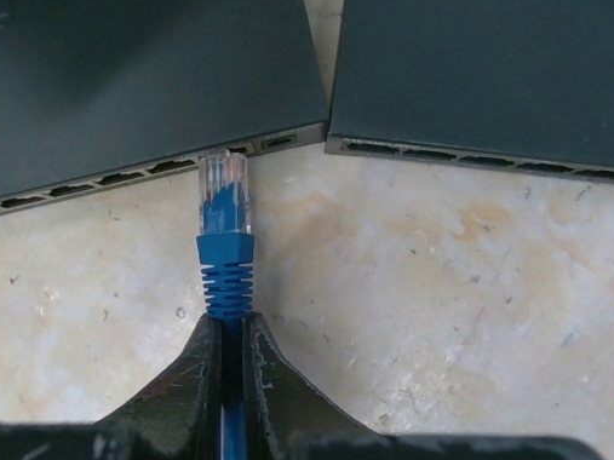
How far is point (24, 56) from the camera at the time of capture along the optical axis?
128 millimetres

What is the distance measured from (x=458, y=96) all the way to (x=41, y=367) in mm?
138

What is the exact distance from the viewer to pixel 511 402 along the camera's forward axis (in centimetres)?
15.1

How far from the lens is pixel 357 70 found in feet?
0.426

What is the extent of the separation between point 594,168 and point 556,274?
0.114 ft

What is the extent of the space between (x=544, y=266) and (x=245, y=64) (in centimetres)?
9.9

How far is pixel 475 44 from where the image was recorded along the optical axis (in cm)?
13.1

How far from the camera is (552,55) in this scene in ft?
0.429

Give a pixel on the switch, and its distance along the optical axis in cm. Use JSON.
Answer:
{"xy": [16, 78], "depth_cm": 12.8}

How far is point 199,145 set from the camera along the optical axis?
0.420ft

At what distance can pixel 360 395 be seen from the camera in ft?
0.493

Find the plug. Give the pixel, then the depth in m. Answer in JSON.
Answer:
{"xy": [223, 195], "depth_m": 0.131}

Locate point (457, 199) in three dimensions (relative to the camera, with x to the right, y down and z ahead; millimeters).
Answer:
(42, -9, 154)

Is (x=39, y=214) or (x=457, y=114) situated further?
(x=39, y=214)

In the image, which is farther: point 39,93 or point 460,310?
point 460,310

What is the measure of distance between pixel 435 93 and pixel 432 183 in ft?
0.102

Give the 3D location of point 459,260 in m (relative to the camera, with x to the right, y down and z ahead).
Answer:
(0.042, 0.009, 0.153)

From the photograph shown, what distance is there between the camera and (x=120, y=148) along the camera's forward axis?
128 mm
